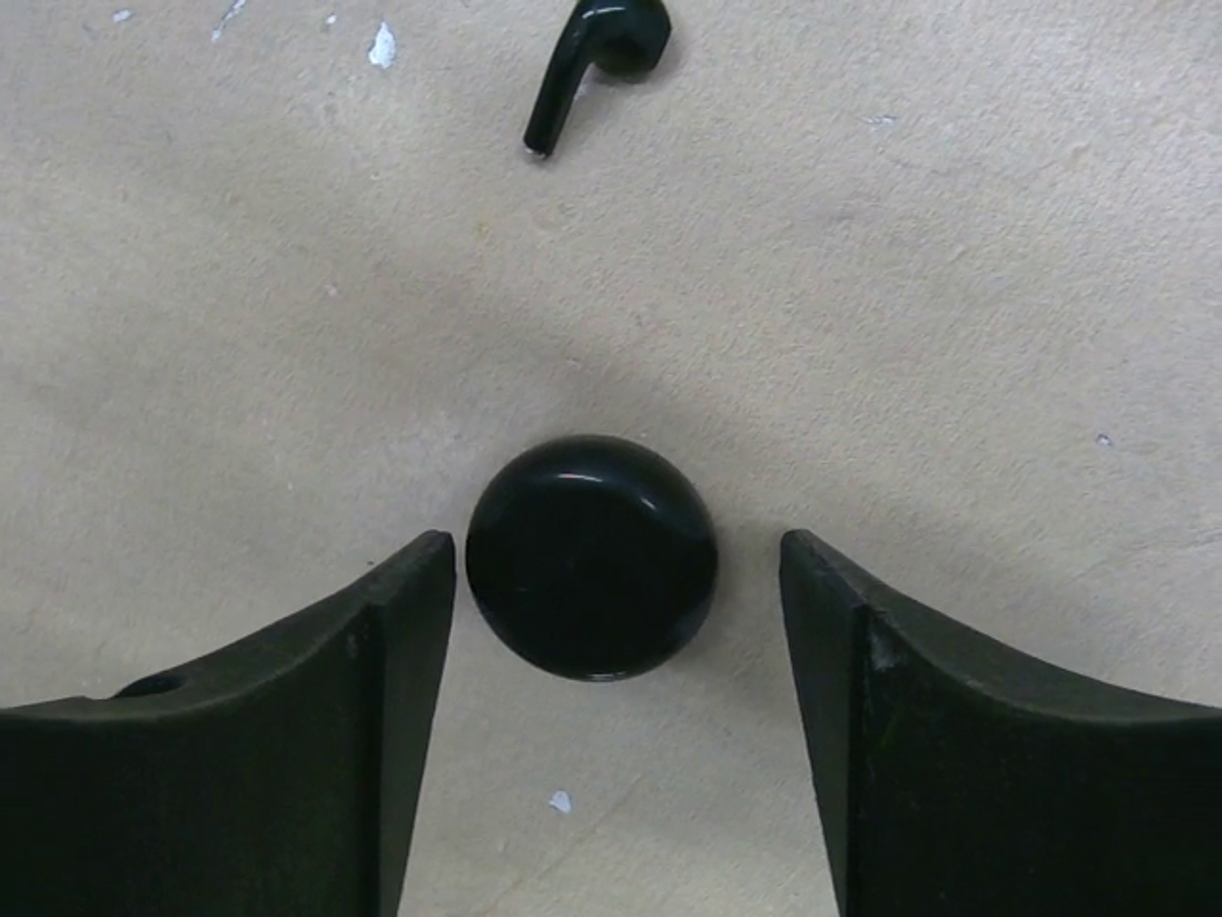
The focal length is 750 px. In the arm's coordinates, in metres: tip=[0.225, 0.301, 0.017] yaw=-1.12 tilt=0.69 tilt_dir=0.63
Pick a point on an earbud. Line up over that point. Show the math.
Earbud: pixel (621, 37)
Spot straight below the gripper: (617, 548)
Error right in the picture ≈ 0.002 m
Error up in the picture ≈ 0.091 m
Picture right, in the arm's axes = (cos(yaw), sin(yaw)) = (cos(-1.12), sin(-1.12)) = (0.436, -0.900)
Picture up, in the arm's axes = (-sin(yaw), cos(yaw)) = (0.900, 0.436)
Move = error right × picture right + error up × picture up = 0.002 × (0.436, -0.900) + 0.091 × (0.900, 0.436) = (0.083, 0.038) m
New position = tip + move = (0.225, 0.301) + (0.083, 0.038) = (0.308, 0.339) m
Distance to move = √(0.083² + 0.038²) = 0.091 m
Lined up before the move (within 0.02 m)? 0.091 ≥ 0.02, so no
